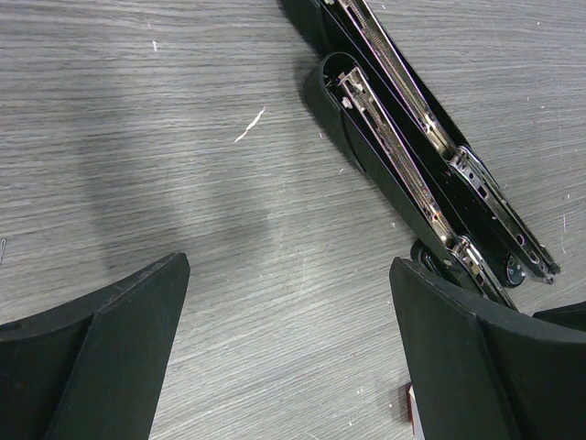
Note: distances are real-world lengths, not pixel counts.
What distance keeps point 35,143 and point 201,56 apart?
3.23 inches

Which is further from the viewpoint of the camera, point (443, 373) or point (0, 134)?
point (0, 134)

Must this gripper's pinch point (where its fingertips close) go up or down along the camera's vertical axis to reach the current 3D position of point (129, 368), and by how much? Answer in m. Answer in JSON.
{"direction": "down", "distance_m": 0.023}

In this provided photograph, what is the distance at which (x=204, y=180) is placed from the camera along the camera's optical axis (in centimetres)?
17.8

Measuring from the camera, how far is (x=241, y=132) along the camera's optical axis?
0.18 metres

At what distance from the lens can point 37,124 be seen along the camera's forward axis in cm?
14.5

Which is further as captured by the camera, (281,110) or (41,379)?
(281,110)

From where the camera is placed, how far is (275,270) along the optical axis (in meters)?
0.20

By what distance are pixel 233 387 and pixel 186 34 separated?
183mm

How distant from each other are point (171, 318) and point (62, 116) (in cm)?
9.7

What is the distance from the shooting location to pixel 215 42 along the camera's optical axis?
173 millimetres

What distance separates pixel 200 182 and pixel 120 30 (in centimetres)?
7.4

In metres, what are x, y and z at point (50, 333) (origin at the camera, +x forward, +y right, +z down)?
(0.067, -0.046, 0.021)

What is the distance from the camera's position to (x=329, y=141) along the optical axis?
207 millimetres

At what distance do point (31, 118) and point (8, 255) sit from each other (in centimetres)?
5.7

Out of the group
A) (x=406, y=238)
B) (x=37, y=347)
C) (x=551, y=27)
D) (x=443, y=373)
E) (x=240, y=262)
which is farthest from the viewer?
(x=551, y=27)

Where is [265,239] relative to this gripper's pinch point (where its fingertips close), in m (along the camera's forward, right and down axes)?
(0.047, -0.013, -0.007)

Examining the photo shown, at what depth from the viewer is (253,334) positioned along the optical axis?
200 mm

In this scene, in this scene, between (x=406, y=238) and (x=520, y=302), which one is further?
(x=520, y=302)

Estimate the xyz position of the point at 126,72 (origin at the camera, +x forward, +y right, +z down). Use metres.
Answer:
(0.158, -0.074, -0.066)

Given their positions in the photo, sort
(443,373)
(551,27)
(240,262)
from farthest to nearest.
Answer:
(551,27)
(240,262)
(443,373)

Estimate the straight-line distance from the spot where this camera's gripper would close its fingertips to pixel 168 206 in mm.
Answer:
67

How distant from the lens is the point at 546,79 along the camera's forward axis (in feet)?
0.95

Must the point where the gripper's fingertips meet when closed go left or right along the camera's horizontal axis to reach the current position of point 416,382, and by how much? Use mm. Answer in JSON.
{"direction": "right", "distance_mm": 43}

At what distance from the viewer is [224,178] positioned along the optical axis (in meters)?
0.18

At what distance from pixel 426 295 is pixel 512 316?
27 mm

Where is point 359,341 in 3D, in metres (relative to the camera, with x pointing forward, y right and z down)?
(0.235, 0.043, 0.079)
